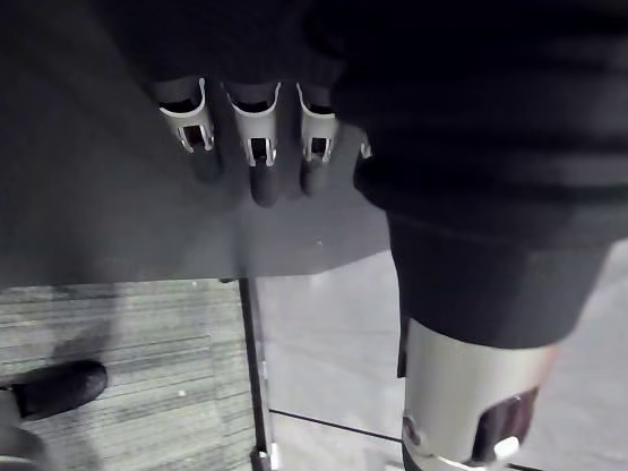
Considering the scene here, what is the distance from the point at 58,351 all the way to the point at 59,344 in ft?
0.035

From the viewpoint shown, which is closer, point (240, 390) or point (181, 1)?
point (181, 1)

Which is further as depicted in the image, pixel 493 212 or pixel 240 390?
pixel 240 390

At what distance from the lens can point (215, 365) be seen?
0.724 metres

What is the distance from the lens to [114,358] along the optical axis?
0.622m

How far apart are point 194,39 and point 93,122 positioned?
62mm

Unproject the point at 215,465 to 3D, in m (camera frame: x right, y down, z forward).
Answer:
(-0.194, 0.456, 0.683)

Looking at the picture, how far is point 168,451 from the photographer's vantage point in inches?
25.19

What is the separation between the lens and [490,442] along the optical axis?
6.1 cm

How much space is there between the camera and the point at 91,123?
11.3cm

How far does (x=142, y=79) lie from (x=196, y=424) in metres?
0.740

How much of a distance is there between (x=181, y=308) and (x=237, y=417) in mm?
257

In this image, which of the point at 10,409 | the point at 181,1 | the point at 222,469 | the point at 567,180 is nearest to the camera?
the point at 567,180

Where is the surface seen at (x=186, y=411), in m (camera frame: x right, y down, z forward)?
(-0.247, 0.341, 0.672)

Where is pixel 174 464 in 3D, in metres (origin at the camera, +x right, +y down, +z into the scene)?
(-0.256, 0.424, 0.642)

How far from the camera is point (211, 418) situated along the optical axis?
697 mm

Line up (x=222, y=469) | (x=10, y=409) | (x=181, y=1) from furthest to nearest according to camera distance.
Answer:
1. (x=222, y=469)
2. (x=10, y=409)
3. (x=181, y=1)

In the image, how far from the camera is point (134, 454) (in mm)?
606

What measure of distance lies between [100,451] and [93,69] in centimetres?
69.6

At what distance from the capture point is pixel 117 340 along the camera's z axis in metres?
0.632

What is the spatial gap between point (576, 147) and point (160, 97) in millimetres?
99

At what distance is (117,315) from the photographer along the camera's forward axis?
0.642 meters
